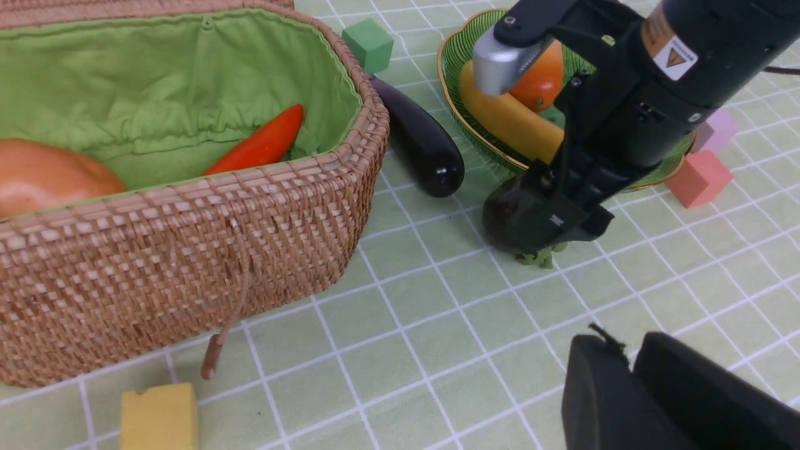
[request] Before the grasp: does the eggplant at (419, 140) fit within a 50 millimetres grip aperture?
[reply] yep
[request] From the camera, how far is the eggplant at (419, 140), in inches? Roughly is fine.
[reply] 18 inches
